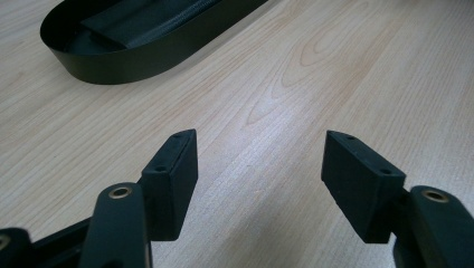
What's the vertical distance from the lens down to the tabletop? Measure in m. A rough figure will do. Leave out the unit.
0.13
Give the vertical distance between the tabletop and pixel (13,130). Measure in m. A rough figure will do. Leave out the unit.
0.00
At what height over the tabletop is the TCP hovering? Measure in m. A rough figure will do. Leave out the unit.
0.04
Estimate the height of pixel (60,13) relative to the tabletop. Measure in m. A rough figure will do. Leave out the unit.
0.03
